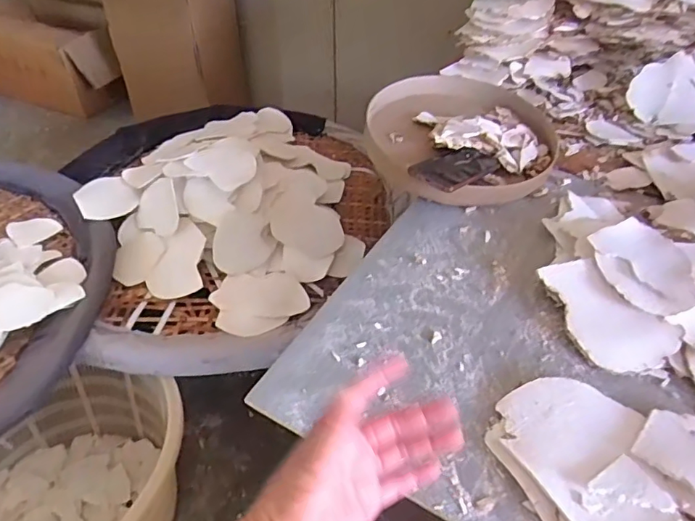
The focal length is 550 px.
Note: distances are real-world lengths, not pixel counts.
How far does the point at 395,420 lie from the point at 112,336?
0.682 metres

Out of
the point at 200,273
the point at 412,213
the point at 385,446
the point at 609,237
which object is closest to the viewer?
the point at 385,446

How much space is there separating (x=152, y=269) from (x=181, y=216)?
0.116 metres

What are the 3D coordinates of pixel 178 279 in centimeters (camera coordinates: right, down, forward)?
(-31.1, 3.5, 101.4)

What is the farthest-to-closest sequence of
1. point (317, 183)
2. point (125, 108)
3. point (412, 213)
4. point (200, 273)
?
point (125, 108), point (317, 183), point (200, 273), point (412, 213)

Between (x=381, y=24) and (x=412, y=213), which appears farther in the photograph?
(x=381, y=24)

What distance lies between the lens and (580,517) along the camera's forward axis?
457 millimetres

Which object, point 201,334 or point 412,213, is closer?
point 412,213

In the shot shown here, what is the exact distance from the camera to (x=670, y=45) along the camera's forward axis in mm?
946

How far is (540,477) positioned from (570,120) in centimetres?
70.6

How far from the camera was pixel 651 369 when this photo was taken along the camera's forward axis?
1.856 feet

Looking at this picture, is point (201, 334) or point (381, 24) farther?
point (381, 24)

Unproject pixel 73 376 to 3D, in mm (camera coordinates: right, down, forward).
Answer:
(-506, 215, 1015)

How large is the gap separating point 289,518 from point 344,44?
1629 millimetres

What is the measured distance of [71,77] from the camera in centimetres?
185.9

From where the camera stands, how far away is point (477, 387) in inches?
22.36

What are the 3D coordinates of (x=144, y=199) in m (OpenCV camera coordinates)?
(-0.415, -0.125, 1.122)

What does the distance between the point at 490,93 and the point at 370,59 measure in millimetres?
839

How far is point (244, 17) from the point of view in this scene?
5.902ft

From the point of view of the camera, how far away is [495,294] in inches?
25.95

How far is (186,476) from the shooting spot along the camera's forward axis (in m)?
1.056

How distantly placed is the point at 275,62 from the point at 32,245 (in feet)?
3.536

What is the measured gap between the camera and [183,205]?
1.075m
